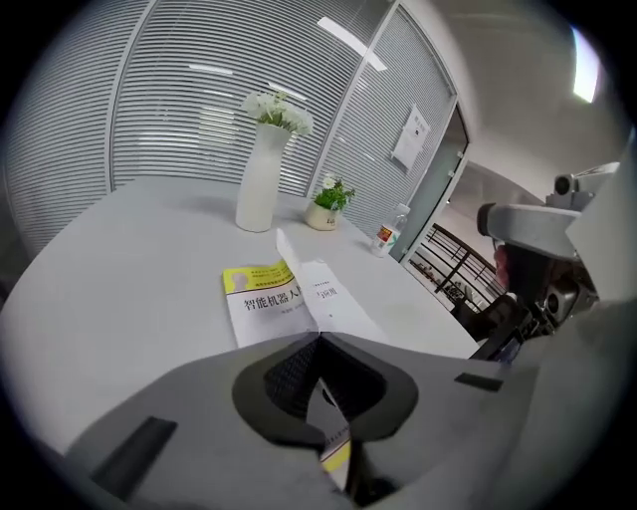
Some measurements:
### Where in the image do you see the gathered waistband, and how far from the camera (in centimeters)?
Not in this picture.

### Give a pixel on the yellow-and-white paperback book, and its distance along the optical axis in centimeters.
264,305, 19 centimetres

